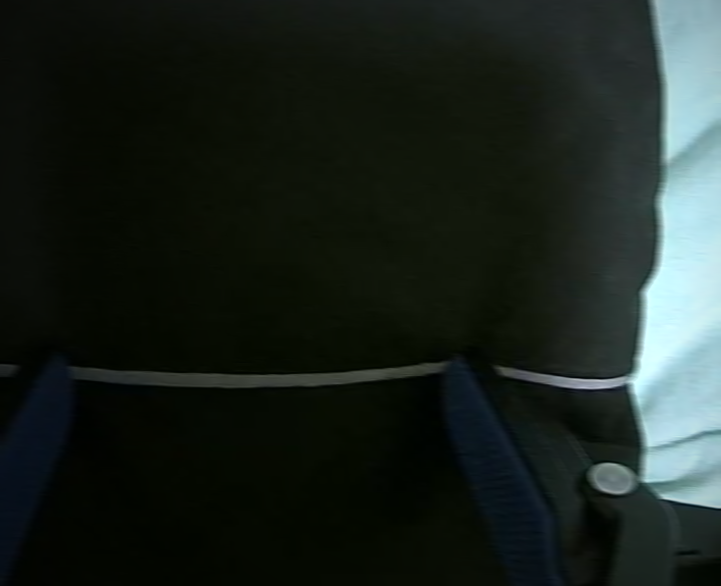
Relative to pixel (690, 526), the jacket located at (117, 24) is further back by 3 cm.
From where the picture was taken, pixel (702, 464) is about 17 cm away.
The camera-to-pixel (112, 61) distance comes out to 11 cm.
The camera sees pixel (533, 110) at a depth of 12 cm.
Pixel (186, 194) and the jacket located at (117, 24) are 4 cm apart.
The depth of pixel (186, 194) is 12 cm.
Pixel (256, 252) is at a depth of 12 cm.
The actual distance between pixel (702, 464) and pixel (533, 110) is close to 13 cm.
